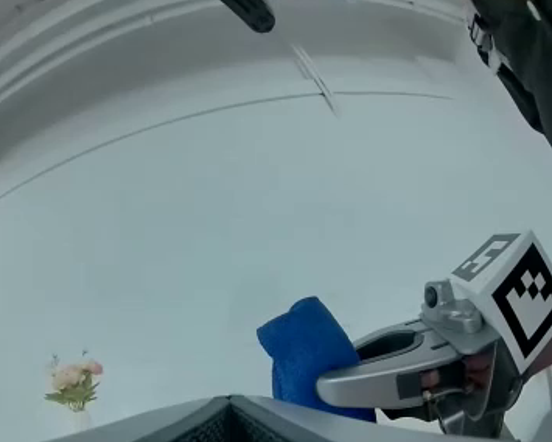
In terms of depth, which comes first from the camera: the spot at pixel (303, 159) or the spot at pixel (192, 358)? spot at pixel (192, 358)
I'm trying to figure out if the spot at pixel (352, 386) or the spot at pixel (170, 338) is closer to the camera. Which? spot at pixel (352, 386)
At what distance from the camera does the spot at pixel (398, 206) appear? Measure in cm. 92.7
